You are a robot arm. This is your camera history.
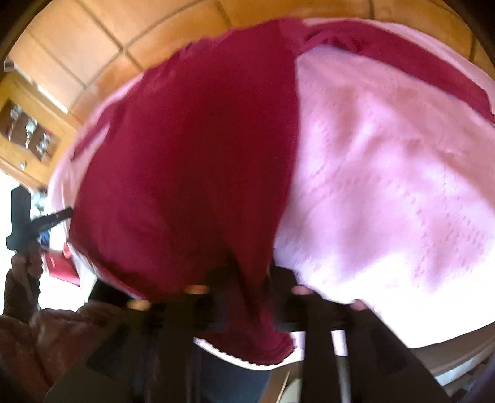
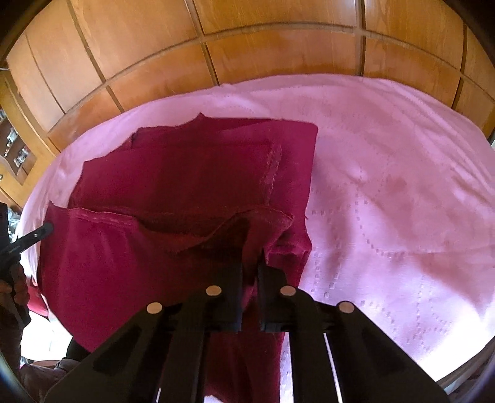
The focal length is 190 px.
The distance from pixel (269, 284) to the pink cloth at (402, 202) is 0.186 m.
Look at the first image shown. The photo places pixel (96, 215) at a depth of 0.211 m.
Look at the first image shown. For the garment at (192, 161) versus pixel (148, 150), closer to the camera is the garment at (192, 161).
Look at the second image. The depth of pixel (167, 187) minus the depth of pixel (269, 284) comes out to 0.131 m.
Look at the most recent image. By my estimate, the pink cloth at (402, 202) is 0.164 m from the camera.
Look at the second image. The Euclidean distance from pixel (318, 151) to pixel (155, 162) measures 0.223 m.
